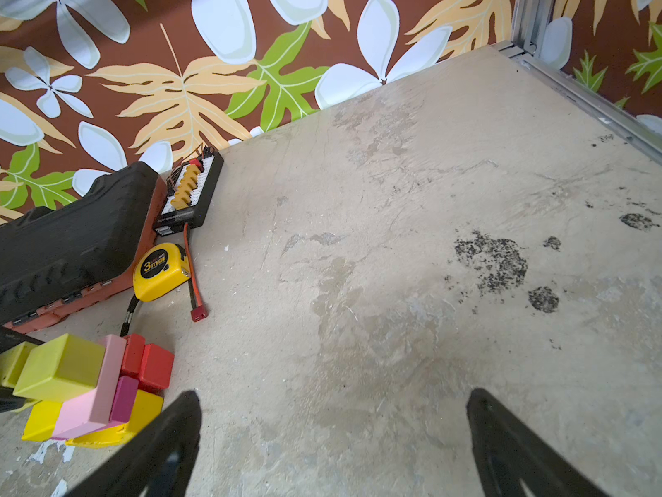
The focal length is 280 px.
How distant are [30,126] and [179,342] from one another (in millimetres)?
482

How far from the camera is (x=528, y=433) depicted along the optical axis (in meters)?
0.071

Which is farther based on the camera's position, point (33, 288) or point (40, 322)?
point (40, 322)

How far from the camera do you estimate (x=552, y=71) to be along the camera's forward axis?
1.179 ft

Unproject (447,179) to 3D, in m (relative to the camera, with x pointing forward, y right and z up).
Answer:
(0.291, 0.122, 0.067)

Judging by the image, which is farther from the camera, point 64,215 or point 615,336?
point 64,215

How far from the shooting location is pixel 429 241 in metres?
0.255

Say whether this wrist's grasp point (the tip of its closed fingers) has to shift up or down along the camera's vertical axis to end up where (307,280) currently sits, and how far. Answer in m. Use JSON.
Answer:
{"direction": "up", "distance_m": 0.021}

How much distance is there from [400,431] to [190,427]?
0.463ft

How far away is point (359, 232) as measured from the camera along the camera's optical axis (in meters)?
0.285

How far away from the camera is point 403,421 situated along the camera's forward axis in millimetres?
184

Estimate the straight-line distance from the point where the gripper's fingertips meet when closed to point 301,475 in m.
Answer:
0.128

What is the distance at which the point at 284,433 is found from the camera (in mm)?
202

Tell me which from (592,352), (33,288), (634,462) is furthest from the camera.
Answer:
(33,288)

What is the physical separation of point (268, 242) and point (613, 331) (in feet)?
0.961

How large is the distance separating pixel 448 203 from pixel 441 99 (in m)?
0.182

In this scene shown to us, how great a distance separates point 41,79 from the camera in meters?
0.417

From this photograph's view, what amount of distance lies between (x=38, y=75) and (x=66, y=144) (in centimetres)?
10.8

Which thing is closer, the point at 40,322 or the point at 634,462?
the point at 634,462

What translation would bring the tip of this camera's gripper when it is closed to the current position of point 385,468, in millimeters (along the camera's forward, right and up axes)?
(79, 35, -77)

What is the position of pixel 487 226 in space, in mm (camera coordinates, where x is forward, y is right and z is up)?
(246, 138, 18)

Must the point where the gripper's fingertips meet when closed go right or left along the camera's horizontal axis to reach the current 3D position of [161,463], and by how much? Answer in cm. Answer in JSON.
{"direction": "left", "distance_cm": 4.5}

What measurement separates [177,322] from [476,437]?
28.8 centimetres

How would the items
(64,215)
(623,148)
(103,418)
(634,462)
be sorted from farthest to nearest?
(64,215) → (623,148) → (103,418) → (634,462)

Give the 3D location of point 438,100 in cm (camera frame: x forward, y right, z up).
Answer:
(37.5, 14.6, 18.7)

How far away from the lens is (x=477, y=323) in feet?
0.670

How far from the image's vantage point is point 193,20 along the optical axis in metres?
0.386
